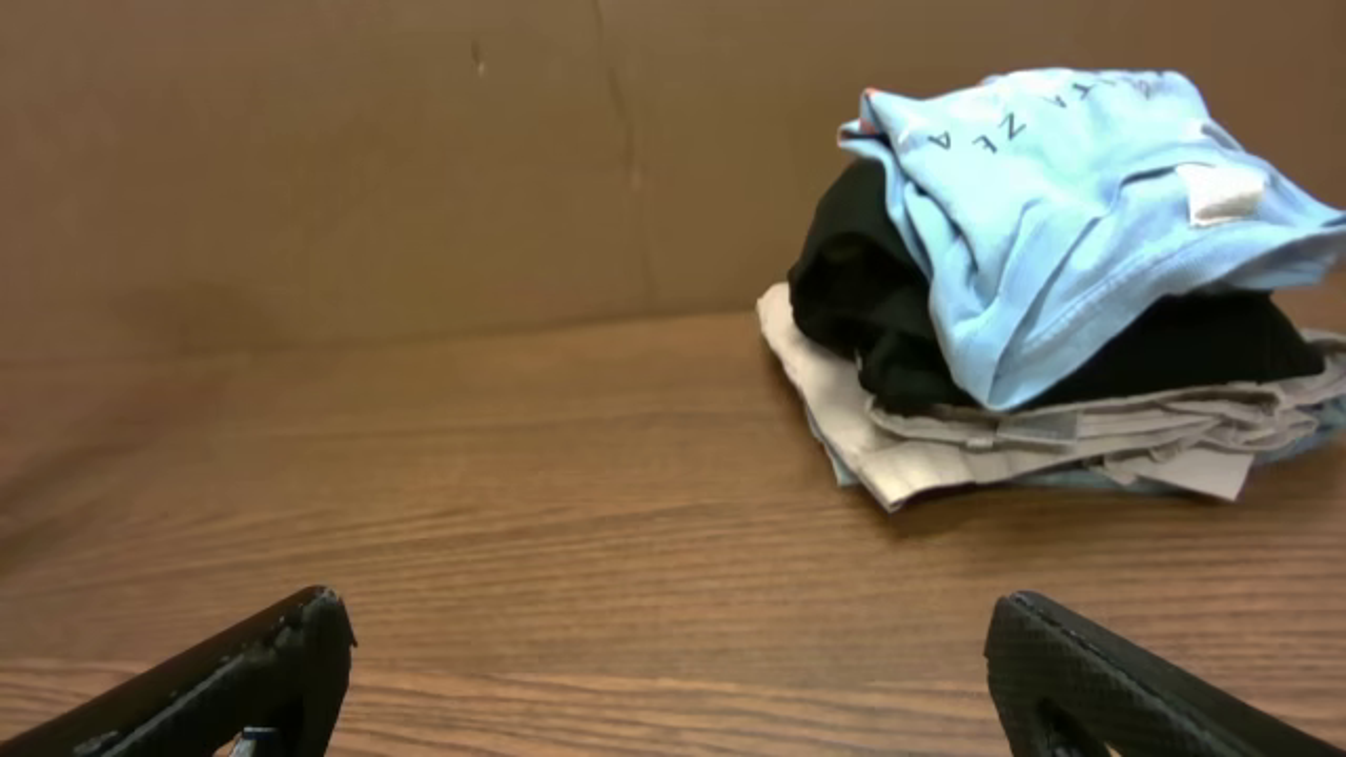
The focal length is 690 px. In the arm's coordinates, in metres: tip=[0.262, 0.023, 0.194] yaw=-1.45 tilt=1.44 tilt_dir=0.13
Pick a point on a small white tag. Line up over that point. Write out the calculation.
Small white tag: pixel (1227, 188)
Going straight down, the gripper lands: below the picture
Gap right in the picture ≈ 0.229 m
Gap up in the picture ≈ 0.218 m
Picture right, in the arm's axes = (cos(yaw), sin(yaw)) = (cos(-1.45), sin(-1.45)) = (0.121, -0.993)
Picture up, in the arm's axes = (-sin(yaw), cos(yaw)) = (0.993, 0.121)
Move = gap right · picture right + gap up · picture up = 0.229 · (0.121, -0.993) + 0.218 · (0.993, 0.121) = (0.244, -0.201) m
New position = tip + move = (0.262, 0.023) + (0.244, -0.201) = (0.506, -0.178) m
Distance to move = √(0.244² + (-0.201)²) = 0.316 m
Lined up to begin with (within 0.02 m)? 0.316 ≥ 0.02, so no
